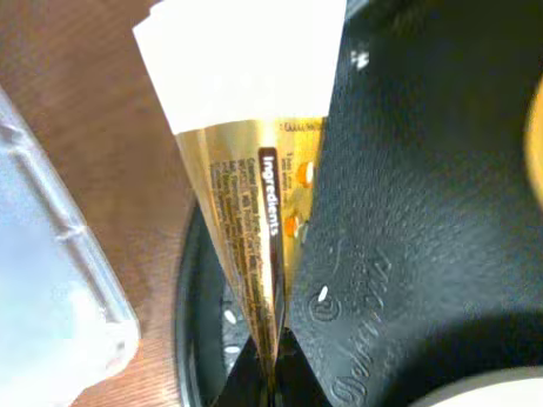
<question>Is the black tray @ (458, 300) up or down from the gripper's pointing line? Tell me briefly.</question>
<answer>You'd move down.</answer>
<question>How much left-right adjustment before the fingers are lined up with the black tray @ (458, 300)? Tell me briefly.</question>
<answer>Maybe 7.4 cm to the right.</answer>
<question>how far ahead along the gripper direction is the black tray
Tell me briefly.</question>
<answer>Estimated 5.2 cm.</answer>
